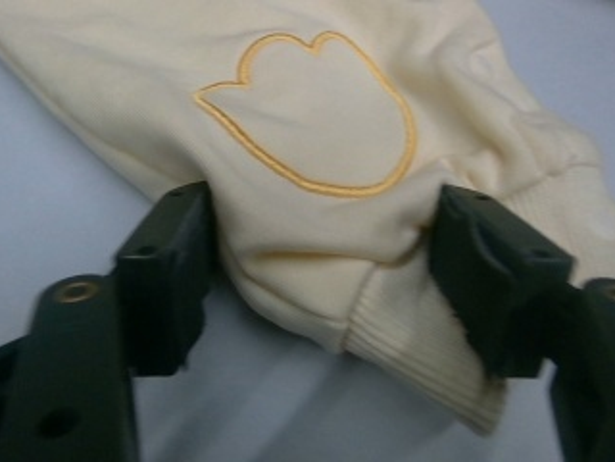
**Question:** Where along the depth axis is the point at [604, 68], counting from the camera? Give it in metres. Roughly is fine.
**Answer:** I'd estimate 0.17 metres.

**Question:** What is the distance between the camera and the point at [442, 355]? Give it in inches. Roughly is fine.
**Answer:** About 3 inches.

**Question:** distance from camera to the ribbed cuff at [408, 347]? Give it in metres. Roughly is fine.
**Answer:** I'd estimate 0.09 metres.

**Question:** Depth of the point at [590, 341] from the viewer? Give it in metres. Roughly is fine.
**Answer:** That's 0.06 metres.

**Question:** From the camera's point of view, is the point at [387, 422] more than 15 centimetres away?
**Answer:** no

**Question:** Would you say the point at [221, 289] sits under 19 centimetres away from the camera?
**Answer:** yes

